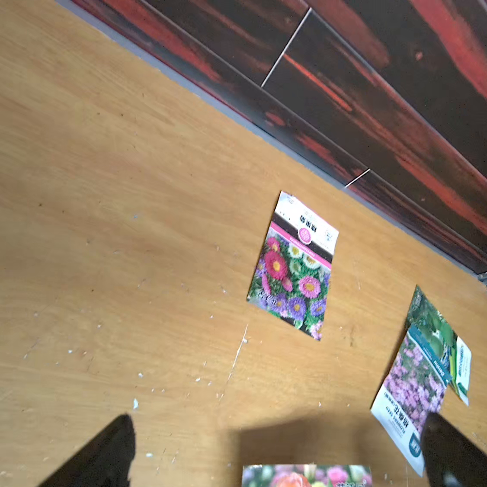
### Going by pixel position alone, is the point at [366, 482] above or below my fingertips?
Below

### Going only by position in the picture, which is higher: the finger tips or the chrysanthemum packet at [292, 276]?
The chrysanthemum packet at [292, 276]

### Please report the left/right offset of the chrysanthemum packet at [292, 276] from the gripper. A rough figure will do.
Right by 3 centimetres

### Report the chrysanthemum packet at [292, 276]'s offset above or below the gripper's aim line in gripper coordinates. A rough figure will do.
Down by 10 centimetres

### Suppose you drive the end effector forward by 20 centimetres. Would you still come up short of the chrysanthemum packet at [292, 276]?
Yes

